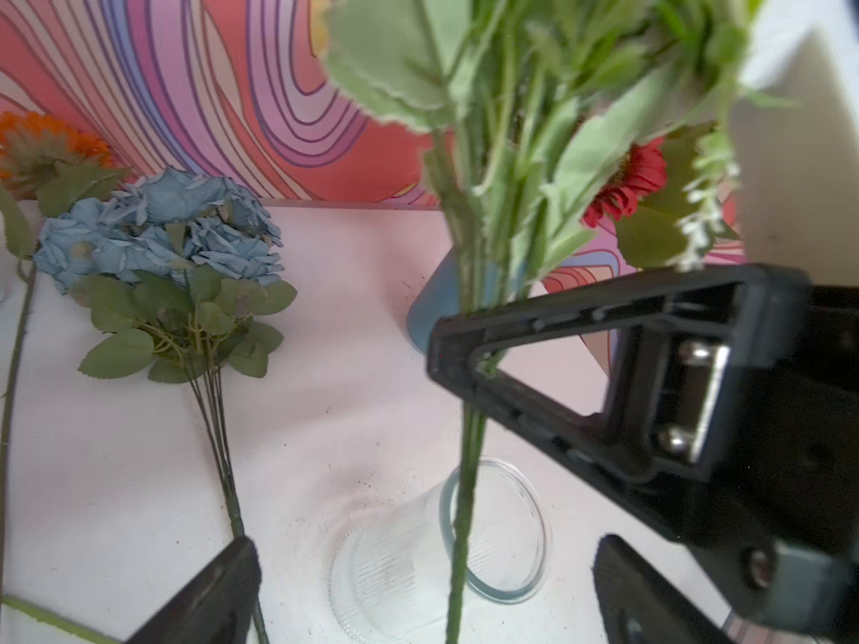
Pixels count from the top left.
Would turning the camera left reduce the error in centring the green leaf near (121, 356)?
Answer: yes
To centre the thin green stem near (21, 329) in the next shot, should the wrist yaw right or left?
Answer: left
